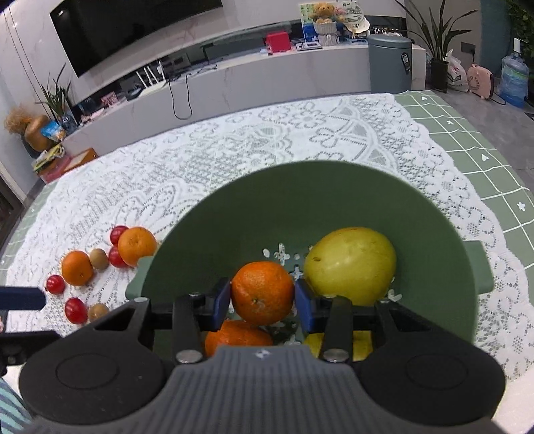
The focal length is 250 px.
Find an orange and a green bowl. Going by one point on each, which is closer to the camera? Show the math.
Orange: at (262, 286), depth: about 13.9 cm
Green bowl: at (292, 204), depth: about 19.8 cm
Comparison: 13.9 < 19.8
Answer: orange
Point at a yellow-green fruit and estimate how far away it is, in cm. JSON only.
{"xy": [353, 262], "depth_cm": 14.7}
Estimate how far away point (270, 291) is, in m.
0.14
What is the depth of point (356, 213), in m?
0.18
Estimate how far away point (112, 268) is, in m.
0.27
